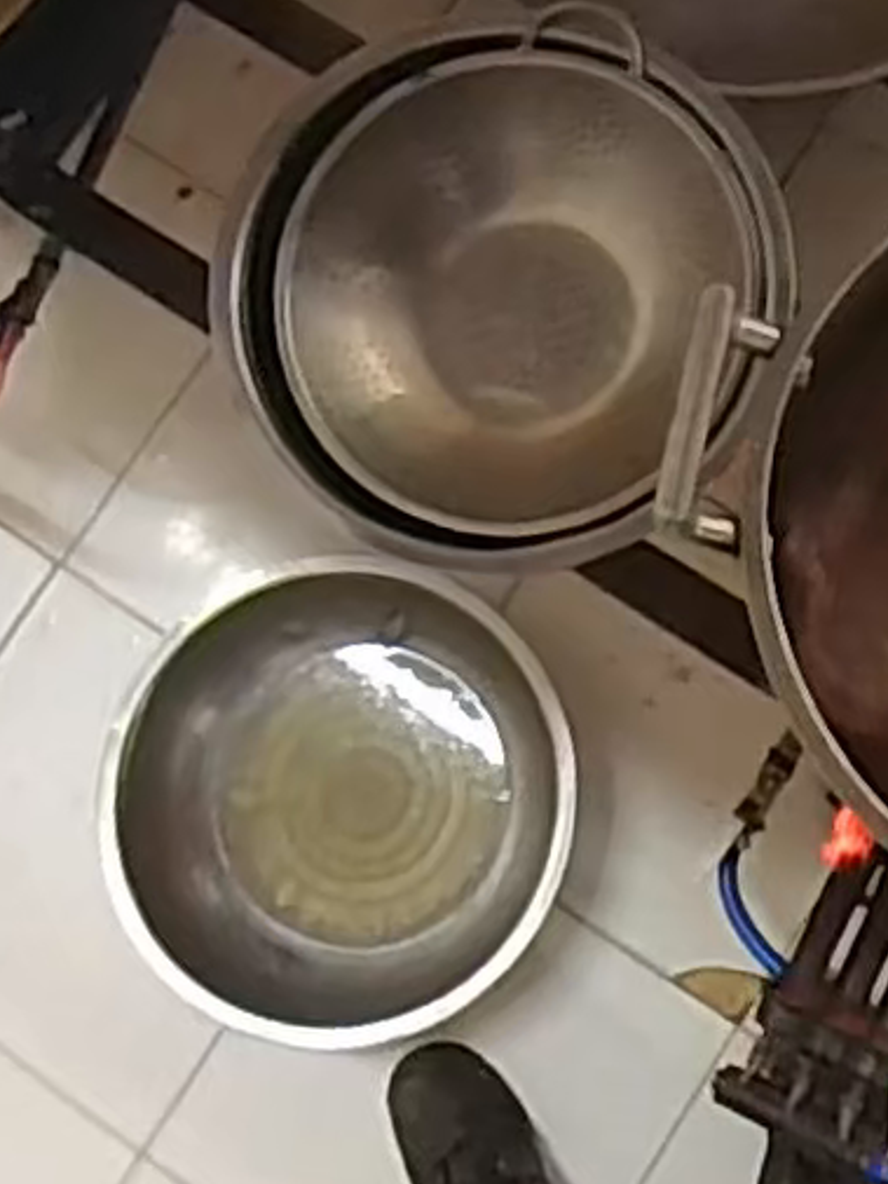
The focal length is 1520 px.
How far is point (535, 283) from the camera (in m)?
1.08
